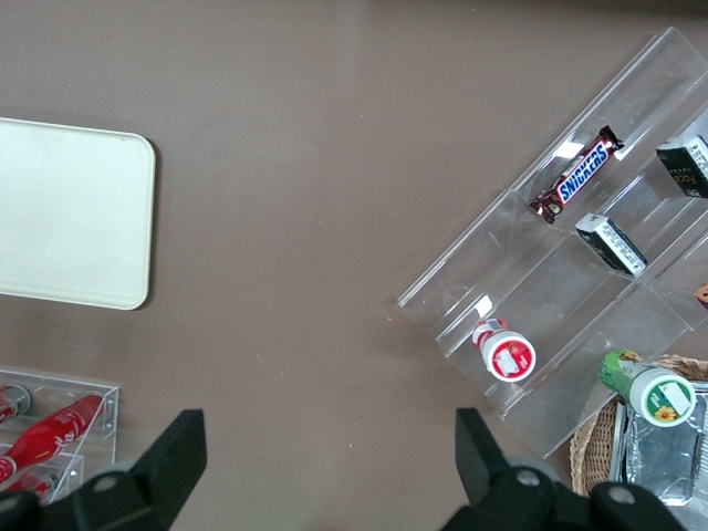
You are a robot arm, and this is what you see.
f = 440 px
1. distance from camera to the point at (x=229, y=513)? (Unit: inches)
26.8 in
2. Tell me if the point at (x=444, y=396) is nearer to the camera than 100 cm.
yes
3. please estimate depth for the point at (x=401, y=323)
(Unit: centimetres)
62.9 cm
